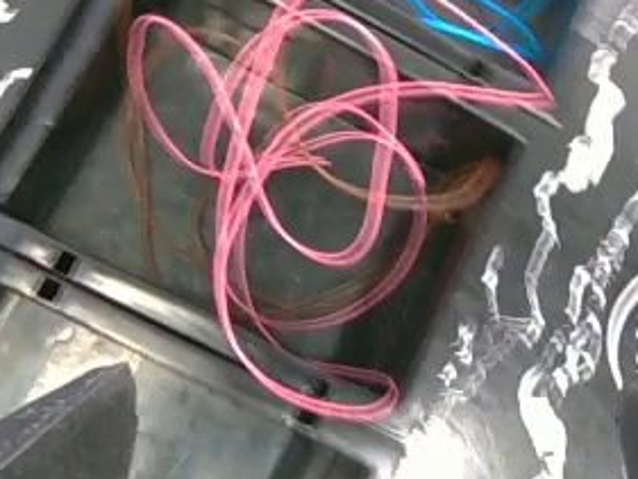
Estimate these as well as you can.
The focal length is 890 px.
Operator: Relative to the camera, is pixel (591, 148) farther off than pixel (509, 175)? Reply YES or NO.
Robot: YES.
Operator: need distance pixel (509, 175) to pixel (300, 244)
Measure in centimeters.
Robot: 10.1 centimeters.
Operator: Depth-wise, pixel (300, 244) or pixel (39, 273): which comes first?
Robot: Pixel (39, 273).
